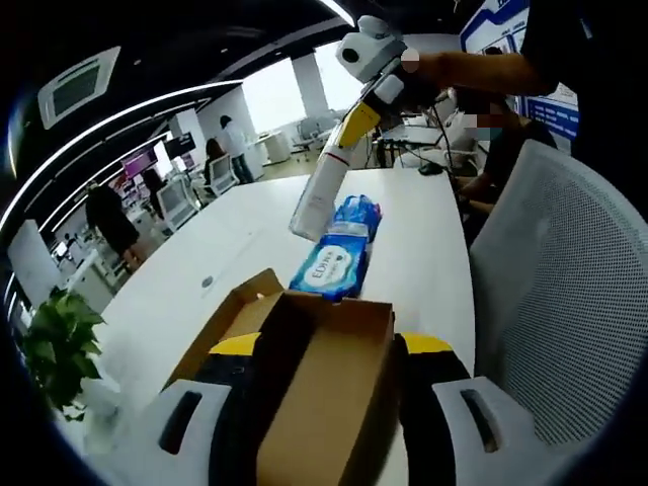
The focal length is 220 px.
sensor-to-pixel (236, 127) distance - 10.4 ft.
pixel (498, 299) distance from viewpoint - 0.8 ft.
depth to pixel (306, 80) - 13.6 ft.
pixel (234, 114) camera depth - 16.3 ft.
lens-to-pixel (198, 115) distance - 17.0 ft.
estimated depth of pixel (385, 175) - 2.6 ft.
